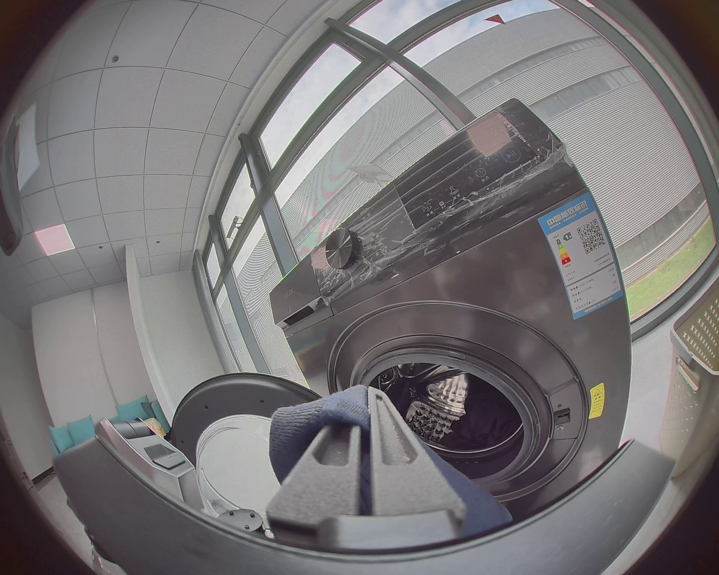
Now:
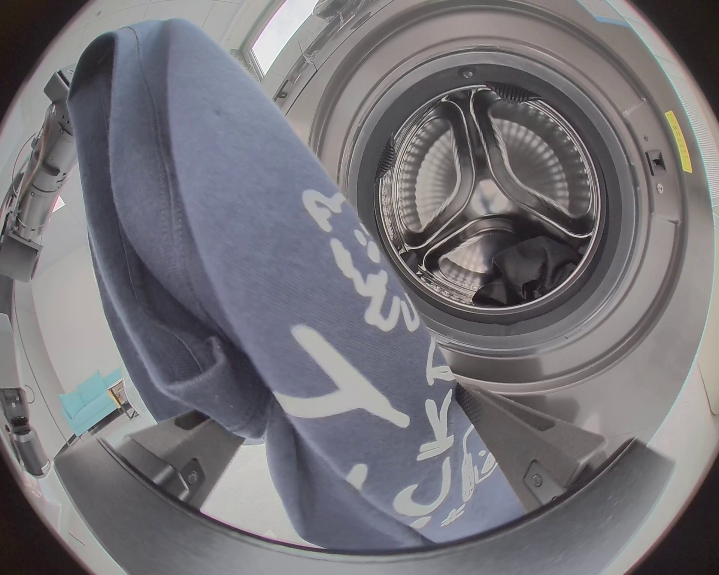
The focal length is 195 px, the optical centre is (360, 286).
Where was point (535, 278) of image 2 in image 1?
[487, 432]
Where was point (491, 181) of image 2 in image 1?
hidden
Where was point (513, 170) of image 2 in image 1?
hidden
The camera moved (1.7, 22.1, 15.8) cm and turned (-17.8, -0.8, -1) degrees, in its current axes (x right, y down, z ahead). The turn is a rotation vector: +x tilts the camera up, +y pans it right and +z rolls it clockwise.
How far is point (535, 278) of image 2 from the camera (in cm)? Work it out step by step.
In image 1: (487, 432)
Lens distortion: too large to triangulate
Depth by eye ≈ 23.1 cm
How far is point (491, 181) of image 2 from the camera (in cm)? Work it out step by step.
In image 1: hidden, so can't triangulate
Depth by eye ≈ 33.7 cm
